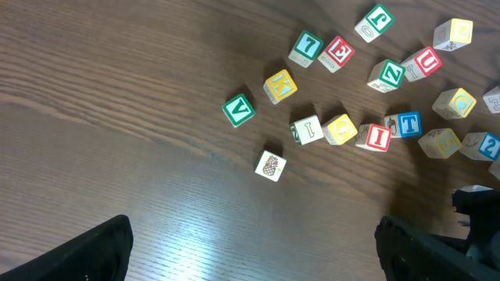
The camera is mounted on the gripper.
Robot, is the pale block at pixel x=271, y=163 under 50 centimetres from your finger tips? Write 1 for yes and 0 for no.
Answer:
1
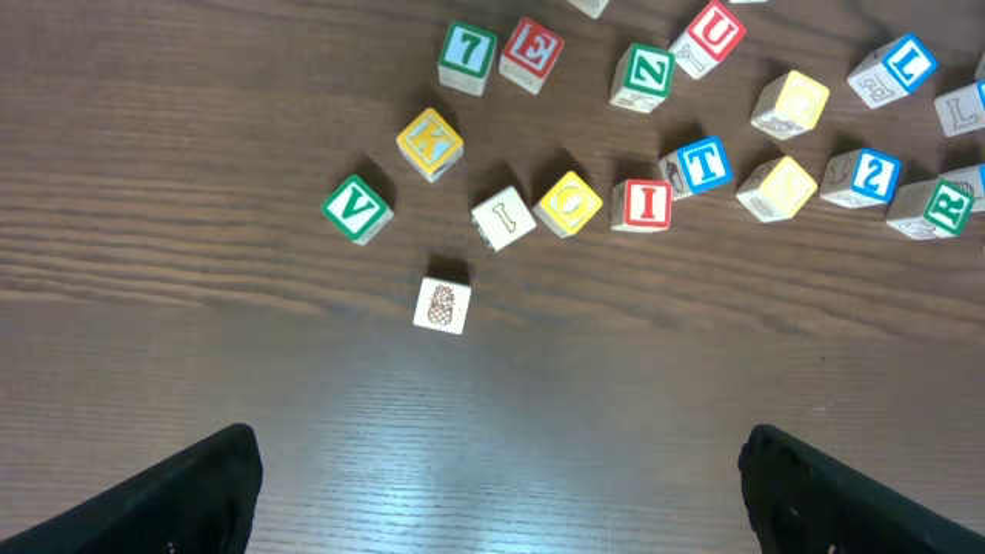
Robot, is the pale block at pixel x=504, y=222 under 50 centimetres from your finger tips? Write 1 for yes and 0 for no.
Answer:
1
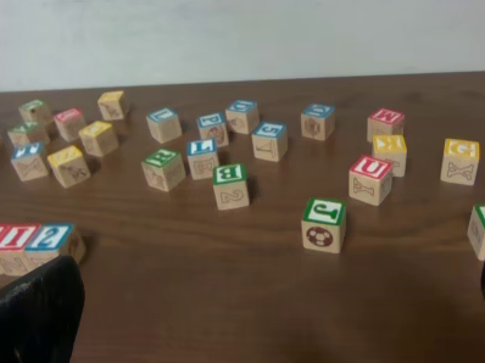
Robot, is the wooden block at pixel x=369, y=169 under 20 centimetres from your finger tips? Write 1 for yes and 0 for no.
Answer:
0
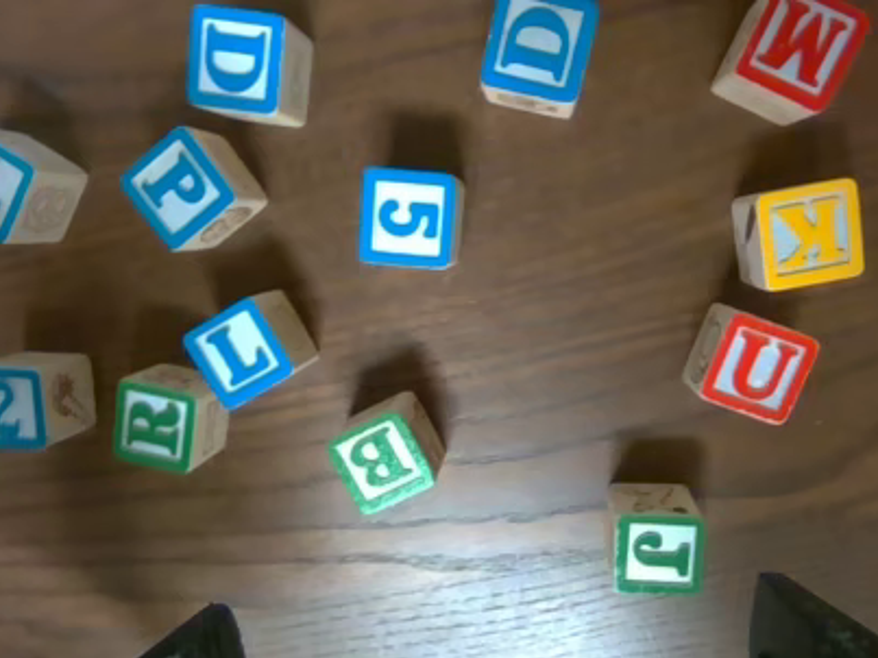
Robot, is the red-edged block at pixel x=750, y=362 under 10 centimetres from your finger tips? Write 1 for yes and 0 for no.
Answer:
0
